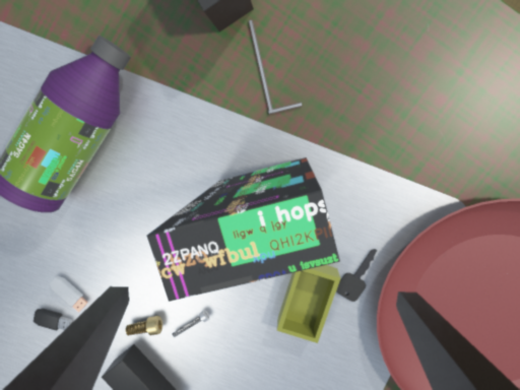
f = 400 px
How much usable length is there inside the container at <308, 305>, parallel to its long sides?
0.060 meters
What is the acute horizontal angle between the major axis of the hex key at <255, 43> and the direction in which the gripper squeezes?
75 degrees
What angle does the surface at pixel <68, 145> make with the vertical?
49 degrees
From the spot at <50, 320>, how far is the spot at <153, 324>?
0.114 meters
